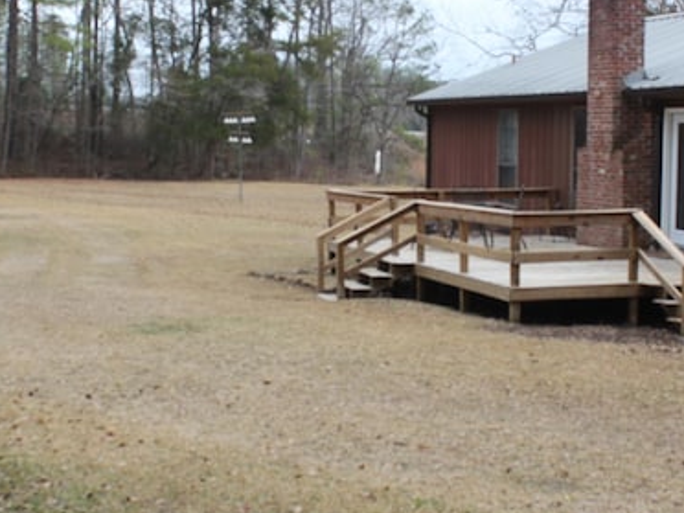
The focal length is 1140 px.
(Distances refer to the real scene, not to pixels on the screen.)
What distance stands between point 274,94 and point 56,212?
18.8 m

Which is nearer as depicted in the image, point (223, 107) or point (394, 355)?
point (394, 355)

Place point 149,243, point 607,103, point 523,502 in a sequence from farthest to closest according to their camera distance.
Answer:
point 149,243, point 607,103, point 523,502

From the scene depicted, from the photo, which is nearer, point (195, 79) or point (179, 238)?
point (179, 238)

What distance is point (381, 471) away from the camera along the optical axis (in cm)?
606

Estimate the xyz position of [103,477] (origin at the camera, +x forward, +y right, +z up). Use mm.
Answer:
(5829, -1206, -1116)

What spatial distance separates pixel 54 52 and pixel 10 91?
3.60 meters

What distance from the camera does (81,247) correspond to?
1904 cm

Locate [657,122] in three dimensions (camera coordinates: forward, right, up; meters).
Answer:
(14.80, 4.15, 1.76)

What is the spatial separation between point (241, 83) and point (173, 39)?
4320mm

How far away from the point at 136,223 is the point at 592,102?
1204 cm

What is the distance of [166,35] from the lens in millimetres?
45456

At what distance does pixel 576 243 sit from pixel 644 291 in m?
3.82

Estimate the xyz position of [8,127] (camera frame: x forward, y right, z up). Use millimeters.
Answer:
(42564, -12491, 4823)

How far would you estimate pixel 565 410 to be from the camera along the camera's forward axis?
7.76m

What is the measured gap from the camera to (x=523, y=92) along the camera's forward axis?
17269 mm

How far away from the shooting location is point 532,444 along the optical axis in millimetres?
6788

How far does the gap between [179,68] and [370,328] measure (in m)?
35.6

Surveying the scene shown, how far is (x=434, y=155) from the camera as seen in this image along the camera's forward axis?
2069cm

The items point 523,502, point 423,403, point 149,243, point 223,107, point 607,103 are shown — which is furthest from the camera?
point 223,107

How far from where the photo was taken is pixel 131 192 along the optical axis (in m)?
36.2

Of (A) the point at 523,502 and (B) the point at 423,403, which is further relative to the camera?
(B) the point at 423,403

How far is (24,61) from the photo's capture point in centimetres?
4491
